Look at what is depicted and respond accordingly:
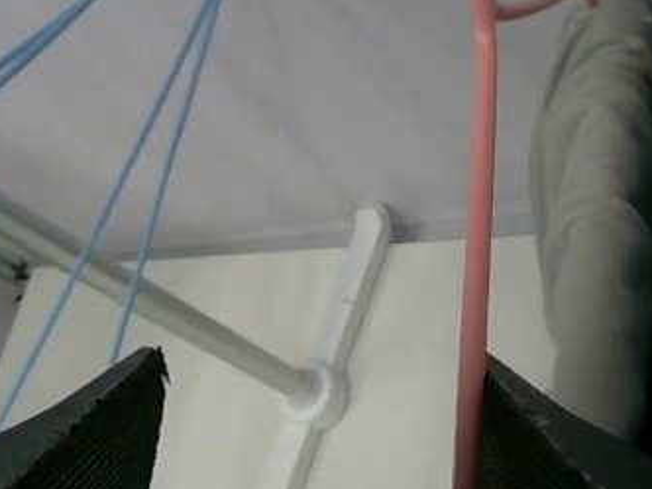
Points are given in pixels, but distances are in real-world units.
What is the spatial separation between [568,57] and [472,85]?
22.6cm

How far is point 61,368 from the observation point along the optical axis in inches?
34.61

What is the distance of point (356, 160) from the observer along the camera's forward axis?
0.661m

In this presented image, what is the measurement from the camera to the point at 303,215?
765 millimetres

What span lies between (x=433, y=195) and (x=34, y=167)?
15.84 inches

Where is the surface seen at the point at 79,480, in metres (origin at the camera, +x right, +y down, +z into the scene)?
(-0.032, 0.031, 0.099)

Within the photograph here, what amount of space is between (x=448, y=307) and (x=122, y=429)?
0.562 meters

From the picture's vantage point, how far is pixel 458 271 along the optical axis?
0.677 metres

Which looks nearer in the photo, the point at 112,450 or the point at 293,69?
the point at 112,450

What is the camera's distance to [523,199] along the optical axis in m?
0.653

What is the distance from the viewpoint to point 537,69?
512mm

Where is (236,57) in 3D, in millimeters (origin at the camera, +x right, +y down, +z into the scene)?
(-66, -137, 567)

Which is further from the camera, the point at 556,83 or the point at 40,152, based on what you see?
the point at 40,152

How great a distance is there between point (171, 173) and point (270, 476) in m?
0.295

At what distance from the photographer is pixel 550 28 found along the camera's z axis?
18.77 inches

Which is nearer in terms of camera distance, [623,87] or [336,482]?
[623,87]

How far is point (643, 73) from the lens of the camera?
0.293 m

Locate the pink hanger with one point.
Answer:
(482, 169)
